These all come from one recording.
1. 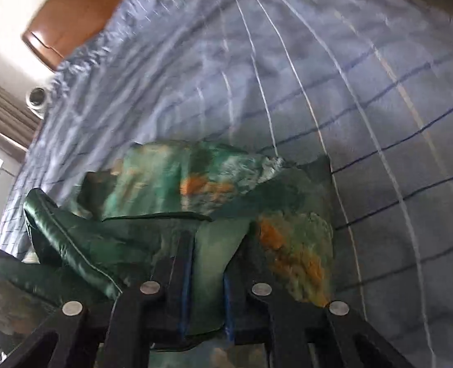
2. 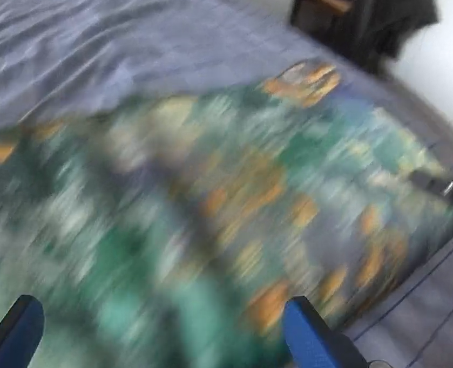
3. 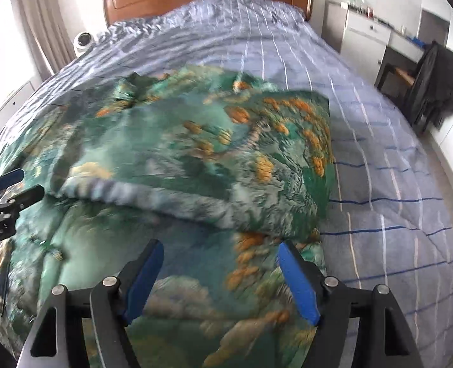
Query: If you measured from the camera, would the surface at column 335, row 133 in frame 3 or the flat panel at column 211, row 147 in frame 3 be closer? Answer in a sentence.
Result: Comparing the surface at column 335, row 133 in frame 3 with the flat panel at column 211, row 147 in frame 3, the nearer to the camera is the flat panel at column 211, row 147 in frame 3.
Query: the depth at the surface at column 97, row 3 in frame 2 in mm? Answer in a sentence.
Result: The surface at column 97, row 3 in frame 2 sits 725 millimeters from the camera.
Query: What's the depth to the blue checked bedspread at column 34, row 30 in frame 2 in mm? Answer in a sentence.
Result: The blue checked bedspread at column 34, row 30 in frame 2 is at a depth of 578 millimeters.
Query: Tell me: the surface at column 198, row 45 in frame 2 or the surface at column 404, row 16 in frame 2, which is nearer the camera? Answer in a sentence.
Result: For the surface at column 198, row 45 in frame 2 versus the surface at column 404, row 16 in frame 2, closer to the camera is the surface at column 198, row 45 in frame 2.
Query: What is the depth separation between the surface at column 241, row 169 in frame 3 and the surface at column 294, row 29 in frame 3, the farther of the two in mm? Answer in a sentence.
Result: With the surface at column 241, row 169 in frame 3 set to zero depth, the surface at column 294, row 29 in frame 3 sits at 563 millimeters.
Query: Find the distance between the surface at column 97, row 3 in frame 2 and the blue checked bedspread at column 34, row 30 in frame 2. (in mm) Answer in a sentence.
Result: The distance separating the surface at column 97, row 3 in frame 2 and the blue checked bedspread at column 34, row 30 in frame 2 is roughly 214 millimeters.
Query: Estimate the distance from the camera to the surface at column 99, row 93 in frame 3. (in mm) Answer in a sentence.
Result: The camera is separated from the surface at column 99, row 93 in frame 3 by 317 millimeters.
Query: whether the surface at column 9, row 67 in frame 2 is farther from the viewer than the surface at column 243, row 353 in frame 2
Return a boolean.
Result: True
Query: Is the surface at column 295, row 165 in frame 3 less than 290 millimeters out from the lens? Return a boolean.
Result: True
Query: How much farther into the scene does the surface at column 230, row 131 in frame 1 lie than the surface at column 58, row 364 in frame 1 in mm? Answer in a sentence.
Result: The distance from the camera to the surface at column 230, row 131 in frame 1 exceeds that to the surface at column 58, row 364 in frame 1 by 244 millimeters.
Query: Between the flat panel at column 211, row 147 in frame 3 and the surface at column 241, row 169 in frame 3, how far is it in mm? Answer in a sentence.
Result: Measured in 3D, the distance from the surface at column 241, row 169 in frame 3 to the flat panel at column 211, row 147 in frame 3 is 39 millimeters.
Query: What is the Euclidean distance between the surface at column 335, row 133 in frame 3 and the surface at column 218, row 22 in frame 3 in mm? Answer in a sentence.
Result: Taking depth into account, the surface at column 335, row 133 in frame 3 and the surface at column 218, row 22 in frame 3 are 1060 millimeters apart.
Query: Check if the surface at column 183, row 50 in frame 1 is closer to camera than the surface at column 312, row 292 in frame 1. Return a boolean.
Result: False
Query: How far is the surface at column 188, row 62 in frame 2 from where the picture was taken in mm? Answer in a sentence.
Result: The camera is separated from the surface at column 188, row 62 in frame 2 by 514 millimeters.
